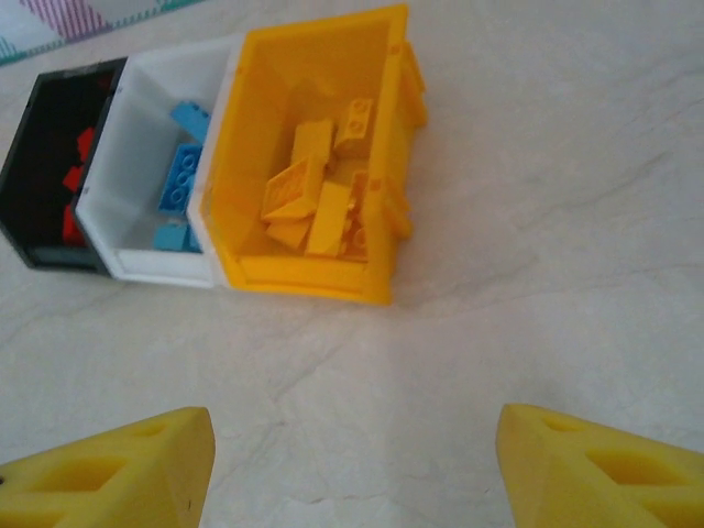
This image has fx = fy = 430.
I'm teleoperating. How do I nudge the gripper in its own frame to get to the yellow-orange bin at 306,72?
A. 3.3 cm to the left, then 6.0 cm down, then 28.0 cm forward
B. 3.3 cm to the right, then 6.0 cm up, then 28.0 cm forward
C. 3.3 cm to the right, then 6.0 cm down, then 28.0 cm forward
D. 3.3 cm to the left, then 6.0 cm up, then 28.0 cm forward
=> D
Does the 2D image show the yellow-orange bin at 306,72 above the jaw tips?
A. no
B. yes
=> B
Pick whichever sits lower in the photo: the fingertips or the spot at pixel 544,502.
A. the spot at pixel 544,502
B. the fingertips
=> A
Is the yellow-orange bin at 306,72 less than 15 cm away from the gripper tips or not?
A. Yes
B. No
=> B
